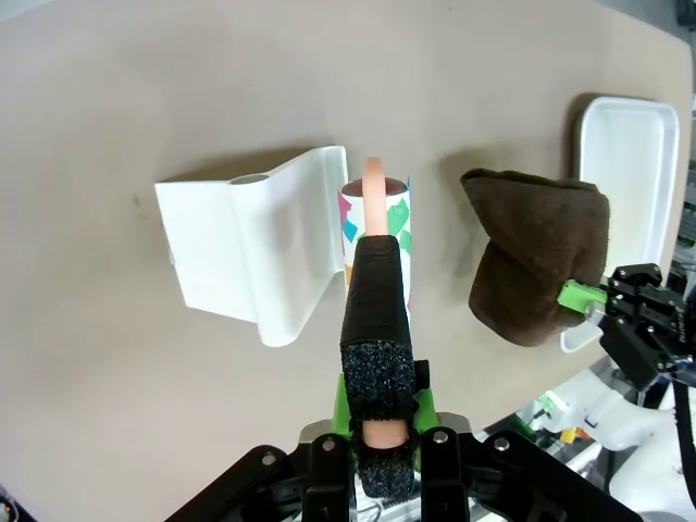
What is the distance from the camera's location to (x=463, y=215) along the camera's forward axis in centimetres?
37.6

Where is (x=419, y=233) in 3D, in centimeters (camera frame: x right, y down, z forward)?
(6.6, -3.1, 36.3)

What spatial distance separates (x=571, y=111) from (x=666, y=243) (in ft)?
1.45

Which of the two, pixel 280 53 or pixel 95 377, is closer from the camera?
pixel 280 53

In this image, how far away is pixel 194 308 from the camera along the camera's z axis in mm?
309

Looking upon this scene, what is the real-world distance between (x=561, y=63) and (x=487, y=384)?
416 millimetres

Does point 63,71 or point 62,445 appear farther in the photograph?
point 62,445

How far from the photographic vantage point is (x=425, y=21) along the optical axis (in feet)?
0.95

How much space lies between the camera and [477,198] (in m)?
0.30

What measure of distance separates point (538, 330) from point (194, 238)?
11.20 inches

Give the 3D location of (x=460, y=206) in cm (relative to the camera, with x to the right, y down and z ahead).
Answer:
(10.9, -5.9, 37.0)

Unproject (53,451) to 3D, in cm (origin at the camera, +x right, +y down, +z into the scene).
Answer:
(-31.2, 19.6, 29.9)

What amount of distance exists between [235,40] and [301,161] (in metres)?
0.11

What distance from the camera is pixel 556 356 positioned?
0.55 metres

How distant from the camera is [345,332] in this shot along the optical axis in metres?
0.11

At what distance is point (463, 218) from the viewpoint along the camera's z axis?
1.236ft

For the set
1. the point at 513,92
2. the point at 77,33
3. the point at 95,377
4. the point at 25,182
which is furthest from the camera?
the point at 513,92

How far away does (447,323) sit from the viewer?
421 mm

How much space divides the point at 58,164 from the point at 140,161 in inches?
2.63

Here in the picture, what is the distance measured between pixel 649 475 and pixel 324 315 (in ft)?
2.36

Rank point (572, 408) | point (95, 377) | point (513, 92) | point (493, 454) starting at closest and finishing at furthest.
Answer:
1. point (493, 454)
2. point (95, 377)
3. point (513, 92)
4. point (572, 408)

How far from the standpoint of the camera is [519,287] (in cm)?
30.9

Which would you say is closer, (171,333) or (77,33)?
(77,33)
